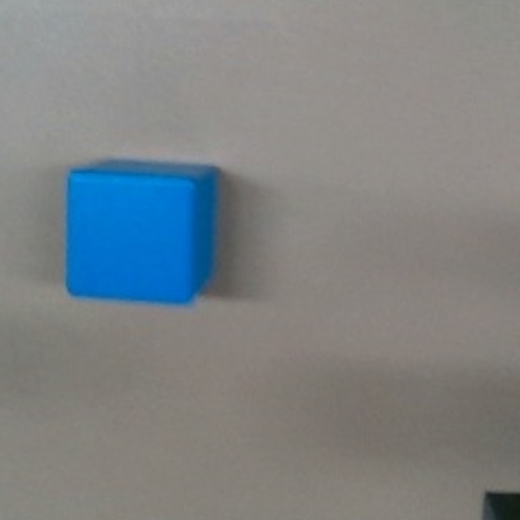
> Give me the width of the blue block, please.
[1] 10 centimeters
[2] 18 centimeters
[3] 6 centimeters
[3] 6 centimeters
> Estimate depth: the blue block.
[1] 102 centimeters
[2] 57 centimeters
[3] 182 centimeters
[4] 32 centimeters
[4] 32 centimeters
